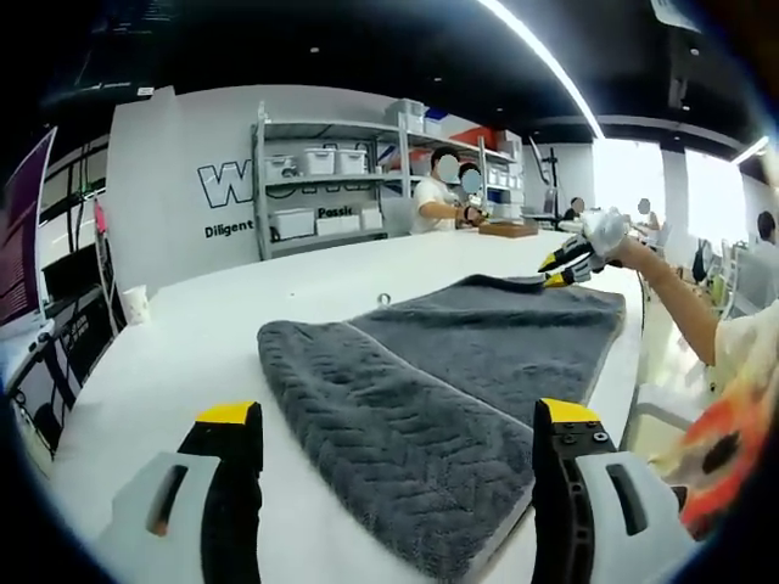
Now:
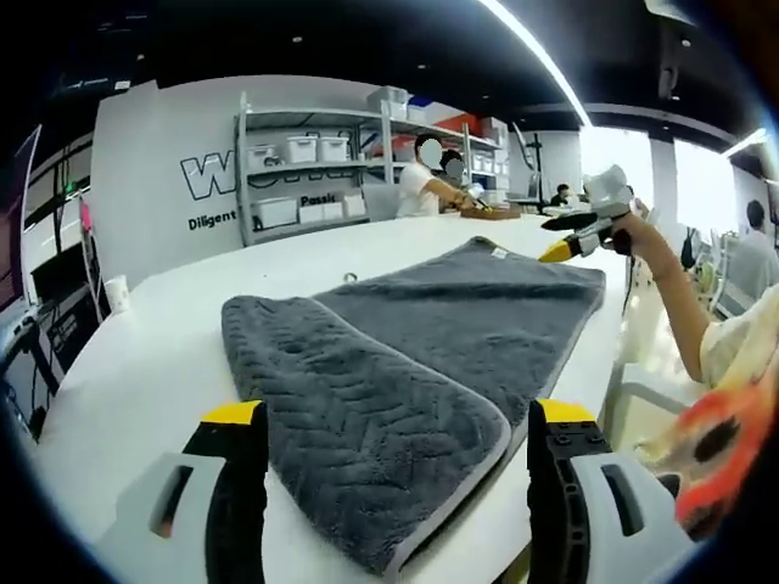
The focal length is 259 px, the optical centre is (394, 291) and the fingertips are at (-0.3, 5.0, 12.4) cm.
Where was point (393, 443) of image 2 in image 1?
[458, 472]
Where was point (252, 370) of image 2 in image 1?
[304, 404]
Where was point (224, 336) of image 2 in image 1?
[263, 362]
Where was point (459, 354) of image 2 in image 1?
[499, 384]
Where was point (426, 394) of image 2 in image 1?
[480, 426]
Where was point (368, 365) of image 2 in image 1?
[421, 398]
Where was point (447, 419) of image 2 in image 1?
[499, 447]
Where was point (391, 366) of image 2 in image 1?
[444, 399]
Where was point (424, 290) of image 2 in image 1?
[460, 317]
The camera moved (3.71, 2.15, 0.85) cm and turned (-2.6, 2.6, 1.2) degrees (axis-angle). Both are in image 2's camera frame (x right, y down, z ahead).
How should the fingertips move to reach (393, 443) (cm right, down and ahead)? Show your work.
In image 1: (458, 472)
Lens distortion: too large to triangulate
Estimated depth ~ 13.8 cm
Right of the camera ~ 0.0 cm
Down from the camera ~ 9.2 cm
Offset = (right, down, depth) - fingertips = (0.0, 9.2, 13.8) - (-0.3, 5.0, 12.4) = (0.3, 4.2, 1.4) cm
Between the fingers? no
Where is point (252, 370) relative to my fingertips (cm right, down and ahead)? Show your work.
In image 1: (304, 404)
Lens distortion: too large to triangulate
Estimated depth ~ 18.6 cm
Right of the camera ~ -11.9 cm
Down from the camera ~ 6.6 cm
Offset = (right, down, depth) - fingertips = (-11.9, 6.6, 18.6) - (-0.3, 5.0, 12.4) = (-11.6, 1.6, 6.2) cm
Between the fingers? no
